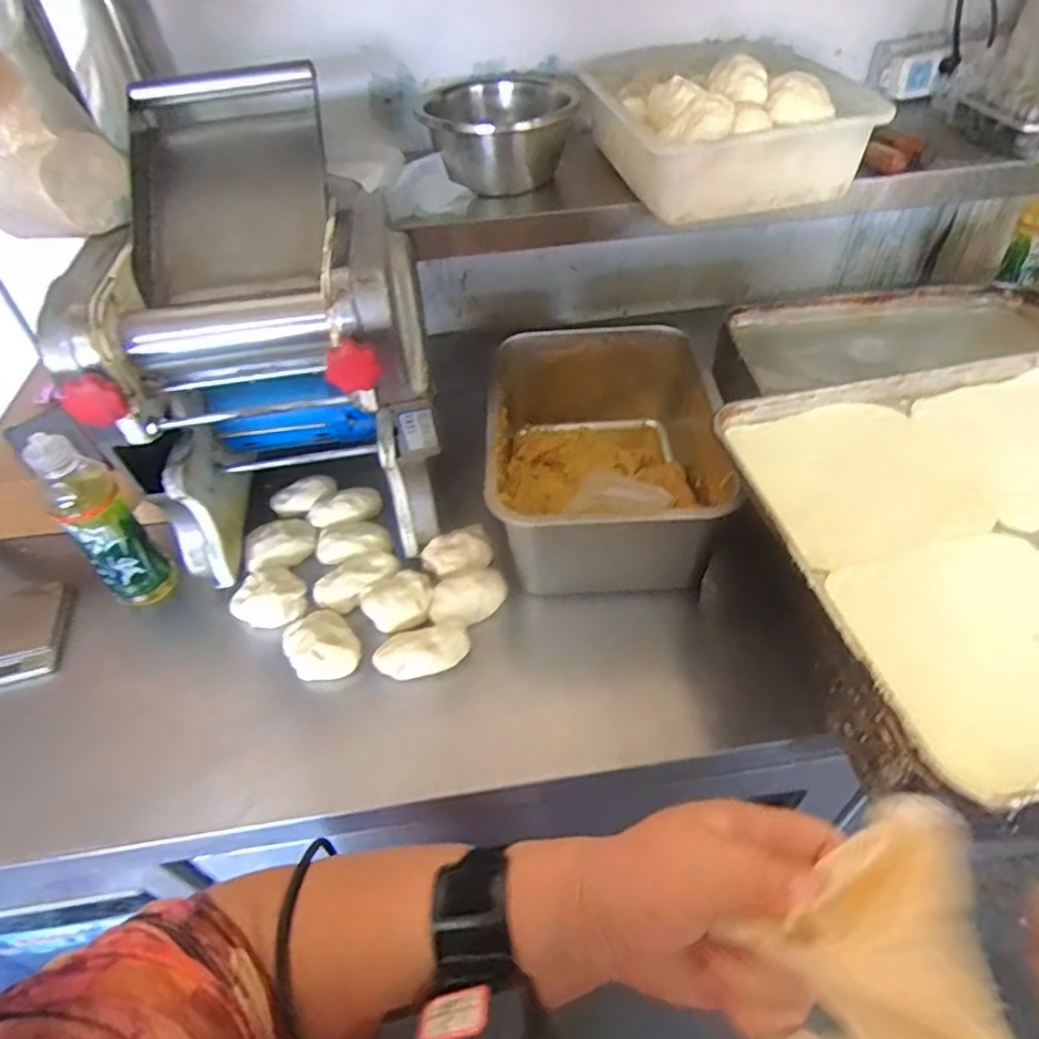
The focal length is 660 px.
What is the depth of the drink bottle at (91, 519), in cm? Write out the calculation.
Opposite edges: (40, 432), (153, 603)
Physical size ~ 22.0 cm
Size in pixels = sqrt((153 - 40)**2 + (603 - 432)**2) = 205 px
Distance = focal length * physical size / size in pixels = 660 * 22.0 / 205 = 70.8 cm
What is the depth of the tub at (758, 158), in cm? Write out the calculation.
Opposite edges: (599, 148), (891, 101)
Physical size ~ 35.9 cm
Size in pixels = sqrt((891 - 599)**2 + (148 - 101)**2) = 296 px
Distance = focal length * physical size / size in pixels = 660 * 35.9 / 296 = 80.0 cm
